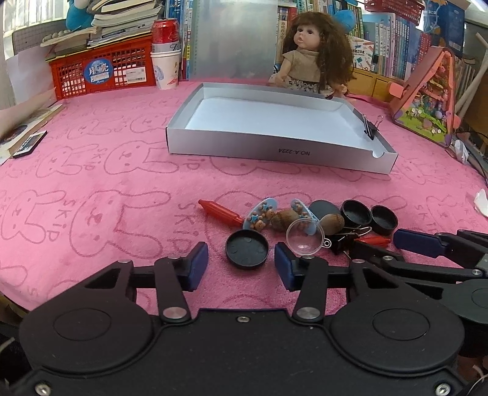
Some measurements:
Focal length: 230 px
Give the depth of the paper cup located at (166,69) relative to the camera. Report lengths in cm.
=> About 46.4 centimetres
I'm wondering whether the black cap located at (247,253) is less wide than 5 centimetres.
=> Yes
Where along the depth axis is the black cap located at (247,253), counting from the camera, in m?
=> About 0.168 metres
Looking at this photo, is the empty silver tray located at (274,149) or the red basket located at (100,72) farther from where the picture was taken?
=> The red basket
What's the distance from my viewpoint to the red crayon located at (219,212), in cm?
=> About 19.1 centimetres
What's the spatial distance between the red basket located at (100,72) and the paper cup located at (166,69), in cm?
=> About 23.0 centimetres
